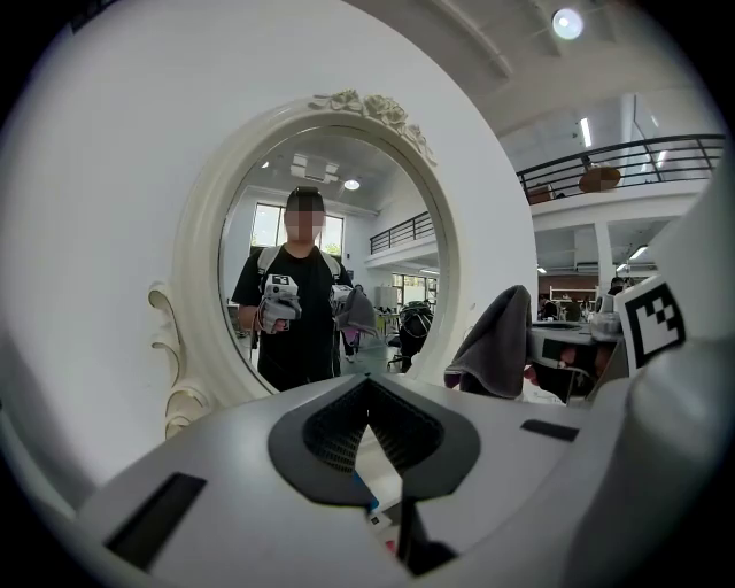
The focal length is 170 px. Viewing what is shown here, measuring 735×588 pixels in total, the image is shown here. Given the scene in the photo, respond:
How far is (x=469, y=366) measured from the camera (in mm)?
147

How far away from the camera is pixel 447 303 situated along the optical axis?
392mm

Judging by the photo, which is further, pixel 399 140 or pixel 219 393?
pixel 399 140

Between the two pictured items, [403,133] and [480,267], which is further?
[480,267]

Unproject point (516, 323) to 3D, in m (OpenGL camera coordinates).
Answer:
(0.144, -0.031, -0.134)

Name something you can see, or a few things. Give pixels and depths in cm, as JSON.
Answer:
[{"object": "cloth", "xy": [501, 343], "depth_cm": 13.8}]

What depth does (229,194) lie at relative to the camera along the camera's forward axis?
0.559ft

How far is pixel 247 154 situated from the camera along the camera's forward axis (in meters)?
0.17

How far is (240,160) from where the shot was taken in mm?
163

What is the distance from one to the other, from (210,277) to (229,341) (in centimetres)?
8.3

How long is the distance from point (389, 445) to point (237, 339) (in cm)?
23.4

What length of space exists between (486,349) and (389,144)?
17.09 inches

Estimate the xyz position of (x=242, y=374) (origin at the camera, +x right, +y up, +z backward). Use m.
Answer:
(-0.157, -0.107, -0.180)

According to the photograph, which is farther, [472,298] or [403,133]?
[472,298]

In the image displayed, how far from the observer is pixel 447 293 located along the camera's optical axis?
397 mm

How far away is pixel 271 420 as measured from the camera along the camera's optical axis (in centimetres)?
5.4

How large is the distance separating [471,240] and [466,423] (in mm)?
473

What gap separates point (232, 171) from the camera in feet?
0.53
